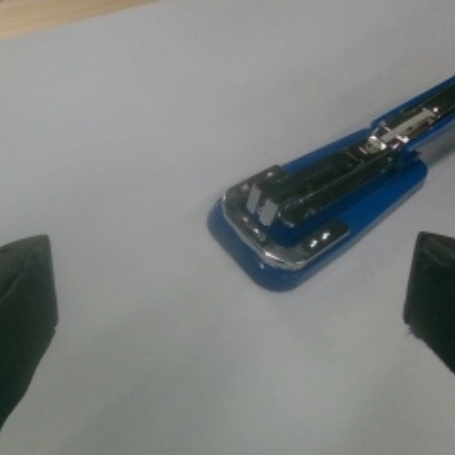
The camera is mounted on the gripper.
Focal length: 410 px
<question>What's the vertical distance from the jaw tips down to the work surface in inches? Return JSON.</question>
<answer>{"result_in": 2.9}</answer>
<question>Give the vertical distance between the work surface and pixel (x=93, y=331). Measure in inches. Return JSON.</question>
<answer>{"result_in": 0.0}</answer>
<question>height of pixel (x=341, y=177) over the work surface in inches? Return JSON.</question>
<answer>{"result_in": 1.1}</answer>
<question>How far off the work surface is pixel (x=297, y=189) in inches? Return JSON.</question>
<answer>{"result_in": 1.3}</answer>
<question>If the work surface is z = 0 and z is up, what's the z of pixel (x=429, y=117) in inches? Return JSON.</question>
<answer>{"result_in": 1.3}</answer>
